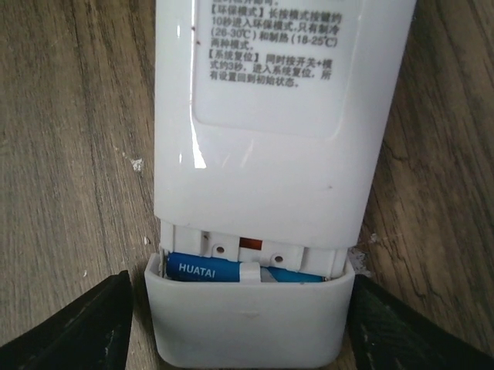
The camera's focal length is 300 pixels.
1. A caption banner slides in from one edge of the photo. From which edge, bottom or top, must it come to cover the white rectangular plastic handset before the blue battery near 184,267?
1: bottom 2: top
2
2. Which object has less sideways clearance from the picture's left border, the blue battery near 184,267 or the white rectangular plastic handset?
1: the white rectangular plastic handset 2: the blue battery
2
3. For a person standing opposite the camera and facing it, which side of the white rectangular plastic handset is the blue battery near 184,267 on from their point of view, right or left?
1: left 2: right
2
